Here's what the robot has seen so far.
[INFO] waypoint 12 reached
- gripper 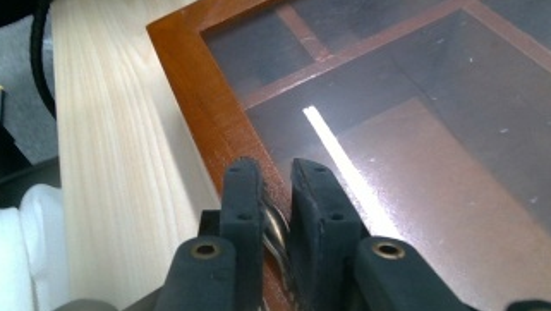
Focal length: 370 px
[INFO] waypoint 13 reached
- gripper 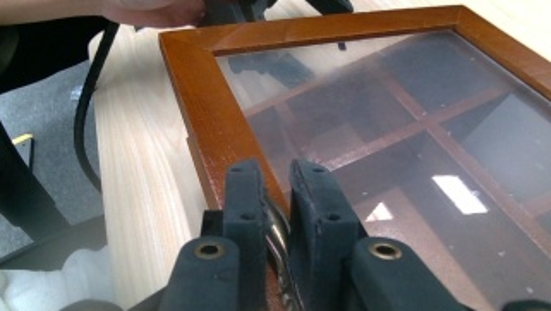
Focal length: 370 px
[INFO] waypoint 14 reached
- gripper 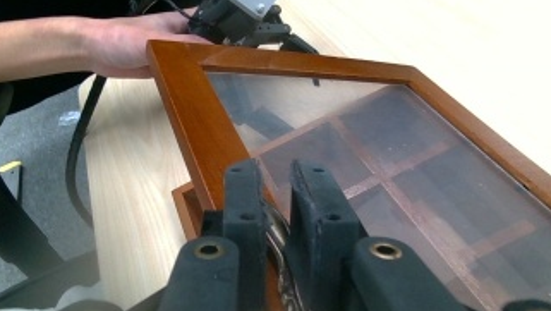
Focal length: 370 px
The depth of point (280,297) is 100 millimetres.
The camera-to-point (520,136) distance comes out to 301 millimetres.
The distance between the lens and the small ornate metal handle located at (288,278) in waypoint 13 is 99 millimetres.
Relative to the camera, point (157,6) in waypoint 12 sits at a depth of 291 millimetres.
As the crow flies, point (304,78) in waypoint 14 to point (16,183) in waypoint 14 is 1438 millimetres.
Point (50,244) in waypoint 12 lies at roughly 267 millimetres from the camera.
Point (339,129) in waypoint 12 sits 187 millimetres from the camera.
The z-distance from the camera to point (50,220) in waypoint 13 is 466 millimetres.
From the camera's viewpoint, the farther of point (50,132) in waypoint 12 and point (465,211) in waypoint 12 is point (50,132) in waypoint 12.
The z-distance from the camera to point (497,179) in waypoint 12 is 172 millimetres.
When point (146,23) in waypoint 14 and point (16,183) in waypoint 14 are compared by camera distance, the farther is point (16,183) in waypoint 14.
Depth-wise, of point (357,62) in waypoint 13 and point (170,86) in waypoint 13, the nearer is point (357,62) in waypoint 13.
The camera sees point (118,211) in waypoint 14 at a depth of 327 millimetres.
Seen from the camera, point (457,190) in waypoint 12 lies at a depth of 171 millimetres.
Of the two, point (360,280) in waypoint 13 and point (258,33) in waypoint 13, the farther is point (258,33) in waypoint 13.
